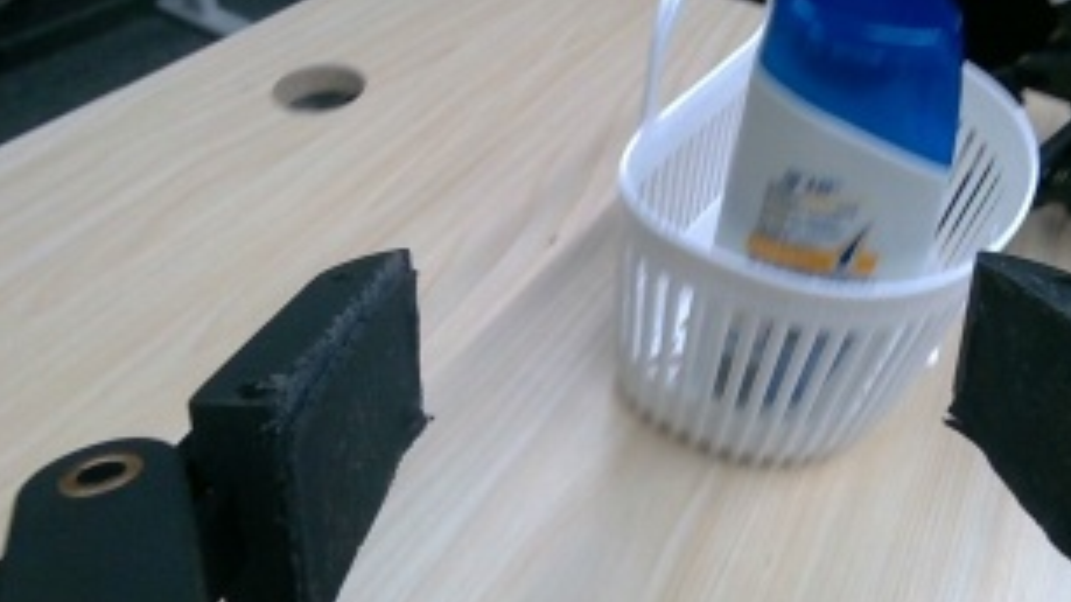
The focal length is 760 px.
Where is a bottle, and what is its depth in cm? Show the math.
Position in the image: (841, 155)
Edges: (745, 100), (955, 142)
Size in the image = √((955 − 745)² + (142 − 100)²) = 214 px
Physical size ≈ 5.0 cm
Distance from the camera = focal length × physical size / size in the image = 760 × 5.0 / 214 = 17.8 cm
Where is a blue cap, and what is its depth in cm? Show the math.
Position in the image: (862, 40)
Edges: (766, 28), (960, 77)
Size in the image = √((960 − 766)² + (77 − 28)²) = 200 px
Physical size ≈ 4.4 cm
Distance from the camera = focal length × physical size / size in the image = 760 × 4.4 / 200 = 16.7 cm
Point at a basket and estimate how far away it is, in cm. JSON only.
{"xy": [775, 358], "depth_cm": 22.3}
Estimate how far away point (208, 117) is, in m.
0.40
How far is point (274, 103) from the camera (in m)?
0.41
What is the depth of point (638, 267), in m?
0.23
